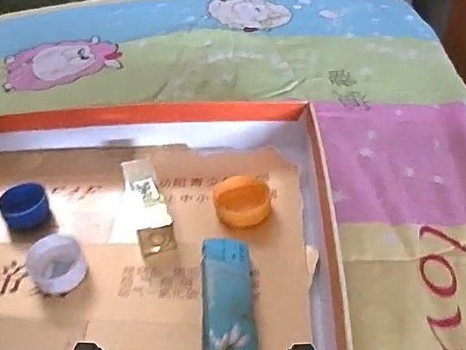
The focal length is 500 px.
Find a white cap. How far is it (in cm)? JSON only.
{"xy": [56, 264], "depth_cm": 24.1}
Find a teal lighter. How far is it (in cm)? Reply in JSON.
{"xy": [228, 317], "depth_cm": 20.9}
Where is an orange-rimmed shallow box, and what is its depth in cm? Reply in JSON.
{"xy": [323, 224], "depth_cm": 23.2}
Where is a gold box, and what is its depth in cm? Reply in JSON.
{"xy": [149, 216], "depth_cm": 24.6}
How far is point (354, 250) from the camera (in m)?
0.248
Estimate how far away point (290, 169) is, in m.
0.287
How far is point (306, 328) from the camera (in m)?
0.215
